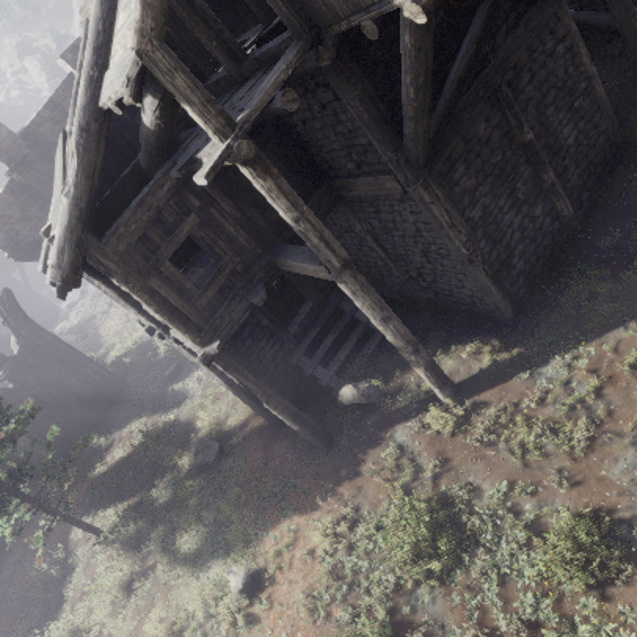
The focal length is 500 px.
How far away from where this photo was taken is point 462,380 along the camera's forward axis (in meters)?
11.5

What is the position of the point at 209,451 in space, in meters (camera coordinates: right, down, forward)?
(-3.50, 4.25, 15.85)

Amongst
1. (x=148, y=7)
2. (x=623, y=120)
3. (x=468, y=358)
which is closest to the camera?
(x=148, y=7)

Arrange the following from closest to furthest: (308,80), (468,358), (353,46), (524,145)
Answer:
(353,46) < (308,80) < (524,145) < (468,358)

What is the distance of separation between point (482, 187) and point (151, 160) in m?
6.68

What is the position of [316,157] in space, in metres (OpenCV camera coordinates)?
(-0.06, -3.46, 10.94)

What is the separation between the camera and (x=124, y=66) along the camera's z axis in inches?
281

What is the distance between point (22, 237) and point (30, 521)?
41.1 ft

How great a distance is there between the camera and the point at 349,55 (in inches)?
323

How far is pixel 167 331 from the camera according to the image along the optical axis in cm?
1233

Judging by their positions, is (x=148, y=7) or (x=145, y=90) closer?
(x=148, y=7)

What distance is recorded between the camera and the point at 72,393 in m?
23.8

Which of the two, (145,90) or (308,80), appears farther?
(308,80)

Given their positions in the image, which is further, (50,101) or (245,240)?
(50,101)

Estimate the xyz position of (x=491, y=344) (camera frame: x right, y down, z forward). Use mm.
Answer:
(3958, 603, 11581)

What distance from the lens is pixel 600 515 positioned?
7853 mm

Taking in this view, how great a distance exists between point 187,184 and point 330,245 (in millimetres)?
3246

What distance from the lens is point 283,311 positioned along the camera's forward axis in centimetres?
1702

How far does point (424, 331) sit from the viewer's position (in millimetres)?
13383

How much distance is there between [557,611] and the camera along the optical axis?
741 centimetres

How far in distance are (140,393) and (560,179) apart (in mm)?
19015

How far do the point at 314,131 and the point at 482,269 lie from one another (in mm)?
4455

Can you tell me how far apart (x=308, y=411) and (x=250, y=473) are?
242 centimetres
